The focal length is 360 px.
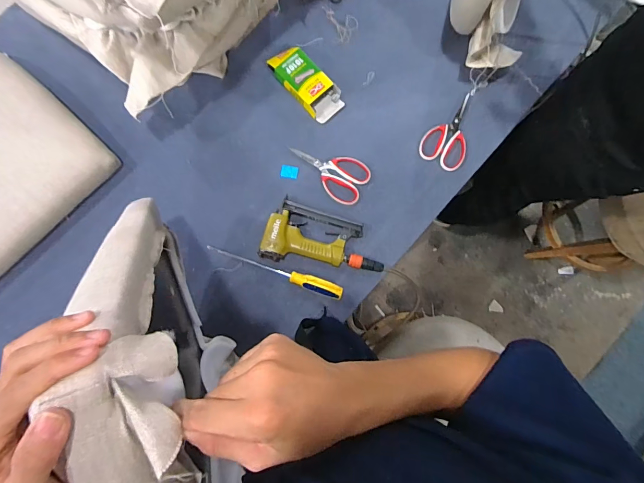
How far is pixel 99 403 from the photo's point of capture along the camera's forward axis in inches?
8.64

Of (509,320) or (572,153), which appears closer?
(572,153)

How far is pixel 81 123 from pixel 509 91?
942 mm

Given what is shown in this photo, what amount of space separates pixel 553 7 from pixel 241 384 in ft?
3.559

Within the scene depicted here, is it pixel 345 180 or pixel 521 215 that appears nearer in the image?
pixel 345 180

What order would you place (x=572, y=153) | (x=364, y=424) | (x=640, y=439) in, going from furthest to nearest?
(x=640, y=439) > (x=572, y=153) > (x=364, y=424)

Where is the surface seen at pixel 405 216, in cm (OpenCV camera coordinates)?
(18.3, -5.5, 78.0)

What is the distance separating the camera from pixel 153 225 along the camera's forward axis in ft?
1.777

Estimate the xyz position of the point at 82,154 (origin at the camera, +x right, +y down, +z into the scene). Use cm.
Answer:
(-46.7, -16.9, 69.5)

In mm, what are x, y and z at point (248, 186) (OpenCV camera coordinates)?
(-159, -120, 774)

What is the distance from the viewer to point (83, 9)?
0.617 meters

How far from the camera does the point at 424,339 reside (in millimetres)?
938

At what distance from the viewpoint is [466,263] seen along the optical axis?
1.560 metres

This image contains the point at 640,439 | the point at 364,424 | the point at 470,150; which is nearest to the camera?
the point at 364,424

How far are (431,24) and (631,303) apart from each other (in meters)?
1.531

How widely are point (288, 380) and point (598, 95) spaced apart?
2.473 feet

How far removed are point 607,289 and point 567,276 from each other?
0.210 meters

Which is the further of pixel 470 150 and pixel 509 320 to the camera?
pixel 509 320

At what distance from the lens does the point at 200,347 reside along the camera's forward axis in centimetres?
65.6

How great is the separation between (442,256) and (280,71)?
107.8cm

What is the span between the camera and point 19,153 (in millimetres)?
687

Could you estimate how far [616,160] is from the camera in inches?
25.96

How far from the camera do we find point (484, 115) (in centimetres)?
81.9
